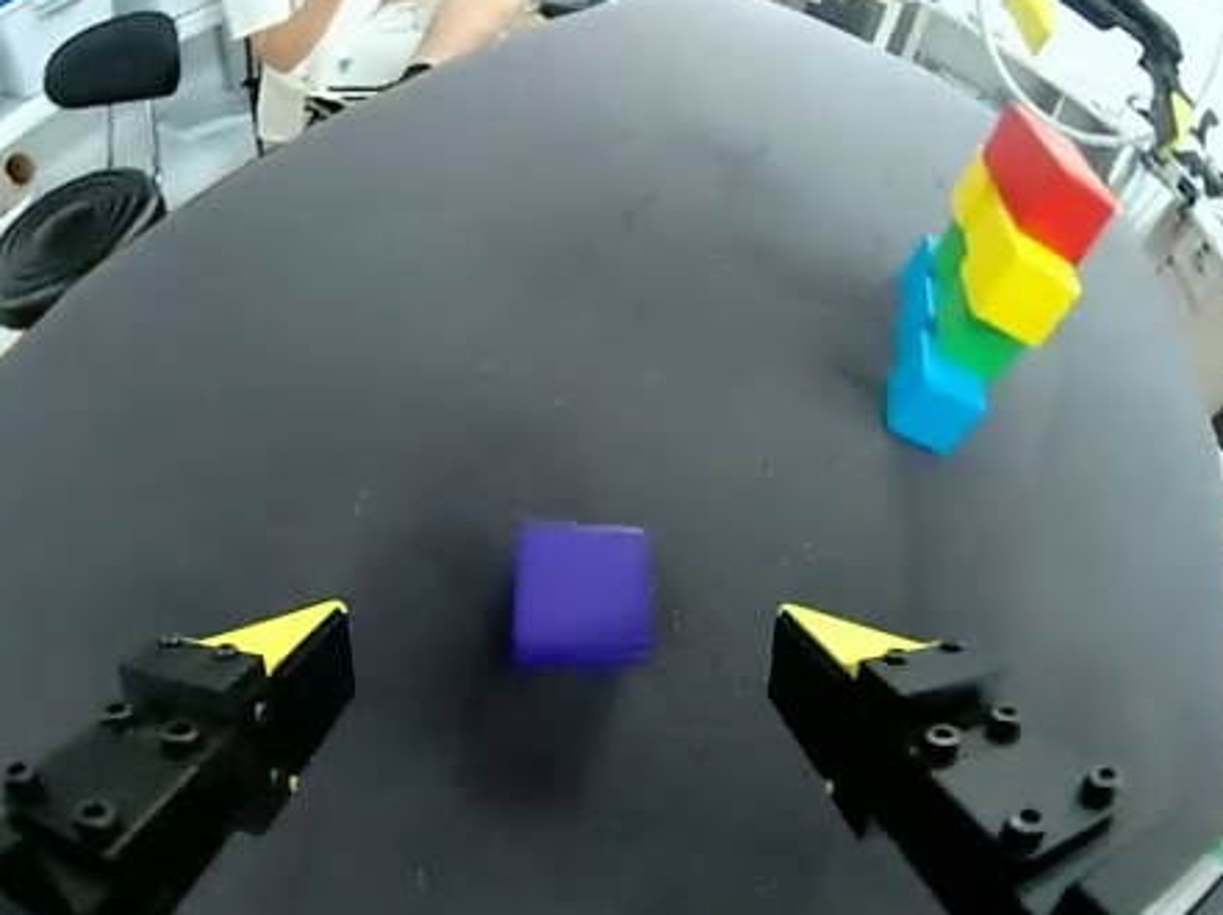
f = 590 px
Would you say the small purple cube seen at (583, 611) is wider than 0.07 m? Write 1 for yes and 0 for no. 0
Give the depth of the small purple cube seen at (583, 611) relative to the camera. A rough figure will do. 0.12 m
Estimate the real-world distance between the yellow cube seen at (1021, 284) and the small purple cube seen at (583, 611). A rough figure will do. 0.17 m
